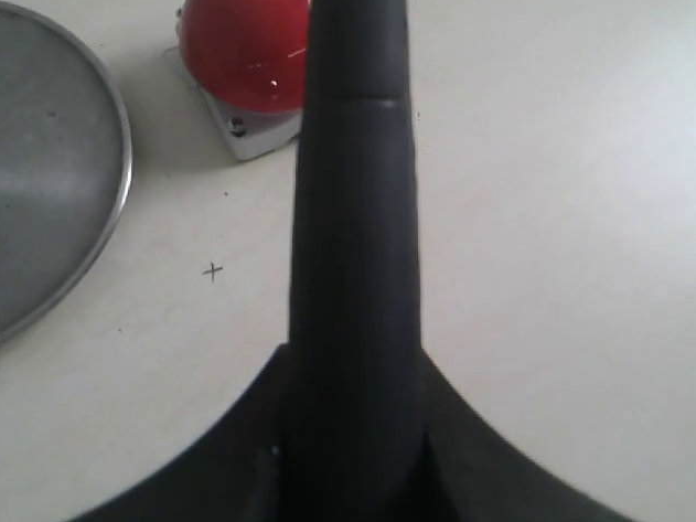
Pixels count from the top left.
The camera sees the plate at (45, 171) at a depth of 28.3 cm.
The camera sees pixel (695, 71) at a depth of 34.3 cm.
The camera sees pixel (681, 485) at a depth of 27.2 cm.
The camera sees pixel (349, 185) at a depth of 7.5 cm.
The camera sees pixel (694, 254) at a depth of 30.7 cm.
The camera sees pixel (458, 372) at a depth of 27.8 cm.
